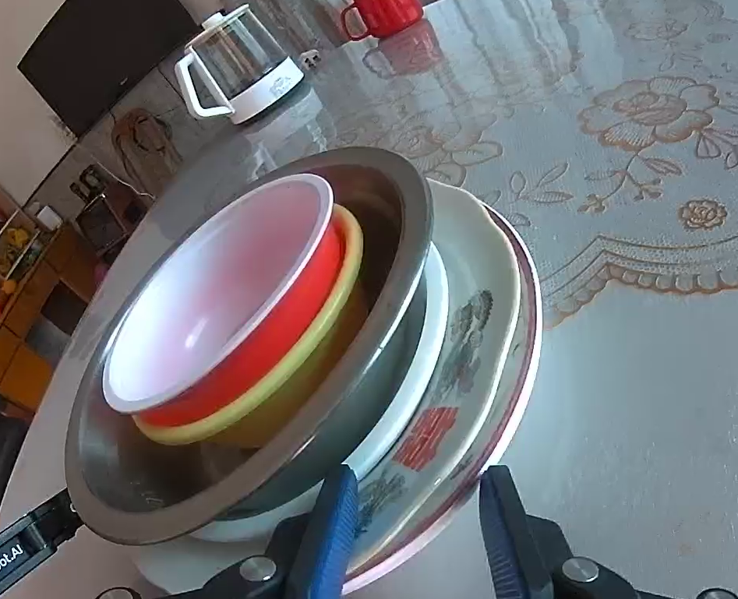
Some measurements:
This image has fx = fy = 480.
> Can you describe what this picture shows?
A stack of nested bowls and plates sits on a table with a floral-patterned cover, with gripper fingers in front and a kettle and a red mug behind.
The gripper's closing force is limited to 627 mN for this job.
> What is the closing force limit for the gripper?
627 mN
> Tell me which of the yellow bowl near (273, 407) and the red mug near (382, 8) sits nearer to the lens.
yellow bowl
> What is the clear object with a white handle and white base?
A glass kettle
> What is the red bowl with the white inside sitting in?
It is sitting in a yellow bowl.
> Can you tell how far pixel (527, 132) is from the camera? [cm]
27
